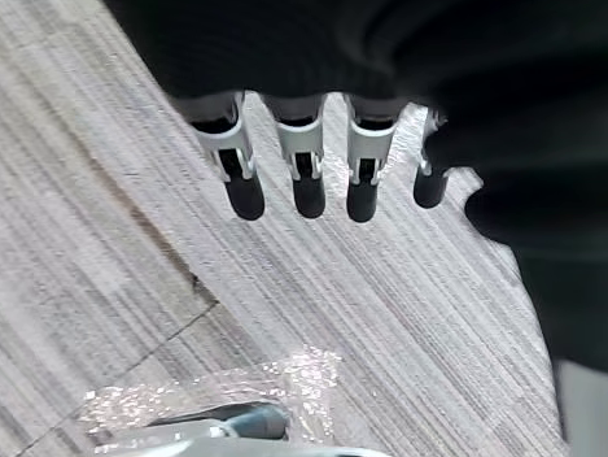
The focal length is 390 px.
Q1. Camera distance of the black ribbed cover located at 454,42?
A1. About 0.052 m from the camera.

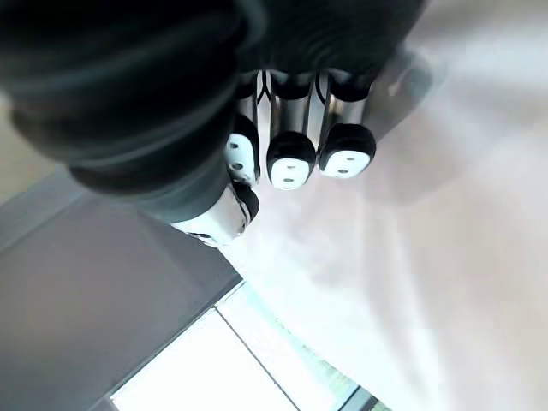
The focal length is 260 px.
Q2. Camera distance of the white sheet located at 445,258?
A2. About 0.140 m from the camera.

